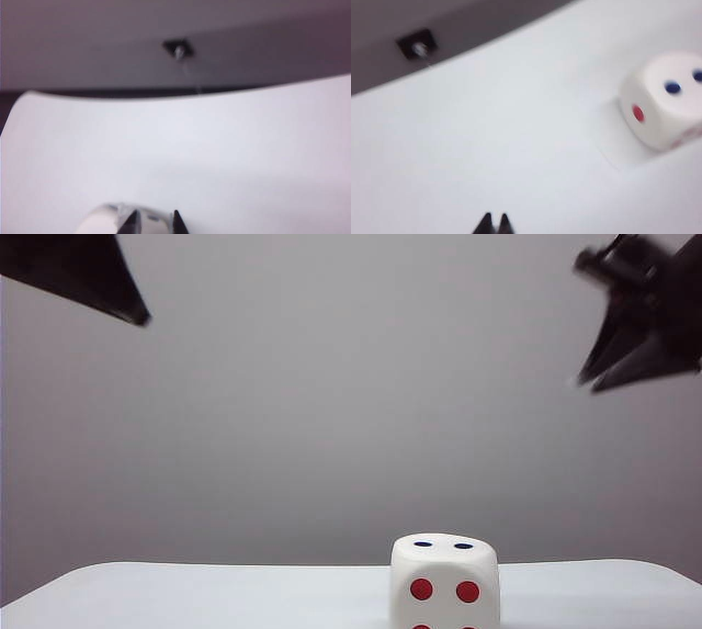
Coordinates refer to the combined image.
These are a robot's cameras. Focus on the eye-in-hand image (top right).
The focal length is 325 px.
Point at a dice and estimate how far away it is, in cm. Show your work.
Location: (675, 102)
Edges: (653, 59), (695, 134)
Span in pixels = √((695 - 653)² + (134 - 59)²) = 86 px
Actual span ≈ 8.4 cm
Depth = focal length × actual span / span in pixels = 325 × 8.4 / 86 = 31.7 cm
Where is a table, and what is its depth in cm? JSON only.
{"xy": [470, 153], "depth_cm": 37.5}
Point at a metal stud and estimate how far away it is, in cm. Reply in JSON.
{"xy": [419, 45], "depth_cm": 86.7}
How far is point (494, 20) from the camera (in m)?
0.927
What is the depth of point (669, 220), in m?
0.328
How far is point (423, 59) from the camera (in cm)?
91.5
